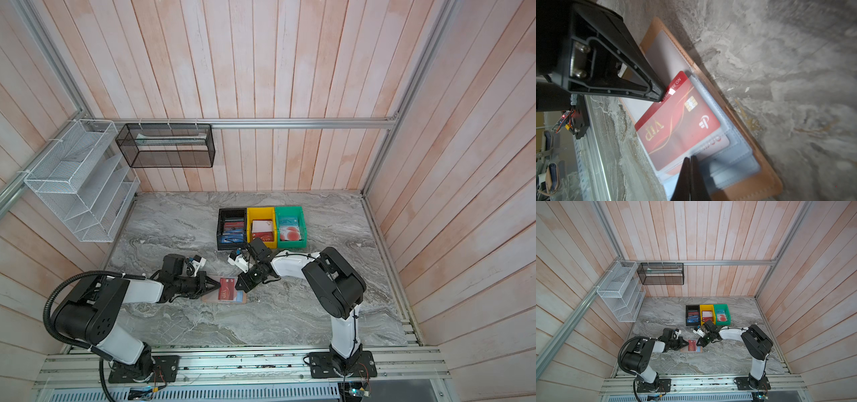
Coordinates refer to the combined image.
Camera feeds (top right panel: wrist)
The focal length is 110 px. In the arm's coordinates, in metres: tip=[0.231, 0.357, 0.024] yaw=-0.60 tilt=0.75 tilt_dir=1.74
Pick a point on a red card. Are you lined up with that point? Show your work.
Red card: at (678, 122)
Where the gripper would land if lowered straight down: (694, 157)
Error right in the picture ≈ -0.008 m
Error up in the picture ≈ 0.032 m
Picture right, in the arm's axes = (cos(yaw), sin(yaw)) = (cos(-0.60), sin(-0.60)) = (0.825, -0.565)
Picture up, in the arm's axes = (-sin(yaw), cos(yaw)) = (0.565, 0.825)
Move = error right * picture right + error up * picture up = -0.008 * (0.825, -0.565) + 0.032 * (0.565, 0.825) = (0.011, 0.031) m
Goal = tip + move = (0.231, 0.357) + (0.011, 0.031) = (0.242, 0.388) m
Length of the move = sqrt(0.011^2 + 0.031^2) = 0.033 m
Lined up (within 0.02 m)? 0.033 >= 0.02, so no
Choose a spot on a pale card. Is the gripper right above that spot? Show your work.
Pale card: at (718, 142)
Where the gripper would land if lowered straight down: (694, 157)
Error right in the picture ≈ 0.025 m
Error up in the picture ≈ 0.020 m
Picture right, in the arm's axes = (cos(yaw), sin(yaw)) = (cos(-0.60), sin(-0.60)) = (0.825, -0.565)
Picture up, in the arm's axes = (-sin(yaw), cos(yaw)) = (0.565, 0.825)
Move = error right * picture right + error up * picture up = 0.025 * (0.825, -0.565) + 0.020 * (0.565, 0.825) = (0.032, 0.002) m
Goal = tip + move = (0.231, 0.357) + (0.032, 0.002) = (0.263, 0.359) m
Length of the move = sqrt(0.032^2 + 0.002^2) = 0.032 m
Lined up (within 0.02 m)? 0.032 >= 0.02, so no
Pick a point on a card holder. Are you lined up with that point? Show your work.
Card holder: at (766, 182)
Where the gripper would land if lowered straight down: (694, 157)
Error right in the picture ≈ 0.055 m
Error up in the picture ≈ -0.001 m
Picture right, in the arm's axes = (cos(yaw), sin(yaw)) = (cos(-0.60), sin(-0.60)) = (0.825, -0.565)
Picture up, in the arm's axes = (-sin(yaw), cos(yaw)) = (0.565, 0.825)
Move = error right * picture right + error up * picture up = 0.055 * (0.825, -0.565) + (-0.001) * (0.565, 0.825) = (0.045, -0.032) m
Goal = tip + move = (0.231, 0.357) + (0.045, -0.032) = (0.276, 0.325) m
Length of the move = sqrt(0.045^2 + (-0.032)^2) = 0.055 m
Lined up (within 0.02 m)? 0.055 >= 0.02, so no
